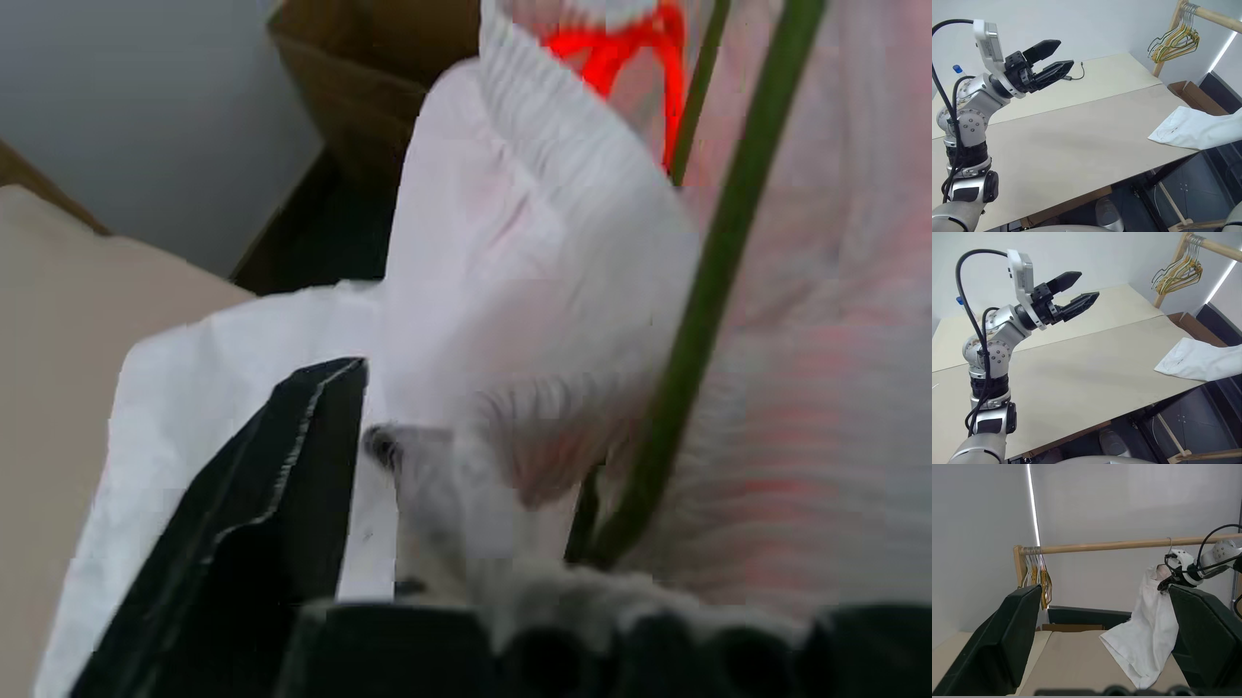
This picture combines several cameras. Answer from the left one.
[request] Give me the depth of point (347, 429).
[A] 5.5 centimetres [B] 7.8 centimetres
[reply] B
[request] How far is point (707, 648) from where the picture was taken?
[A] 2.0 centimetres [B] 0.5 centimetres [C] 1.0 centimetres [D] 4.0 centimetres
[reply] D
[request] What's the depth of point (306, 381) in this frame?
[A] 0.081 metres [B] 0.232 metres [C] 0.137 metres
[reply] A
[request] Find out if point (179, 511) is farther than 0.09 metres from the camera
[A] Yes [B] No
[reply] B
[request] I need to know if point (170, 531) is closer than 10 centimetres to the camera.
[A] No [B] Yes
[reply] B
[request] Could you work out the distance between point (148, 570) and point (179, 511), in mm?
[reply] 7 millimetres
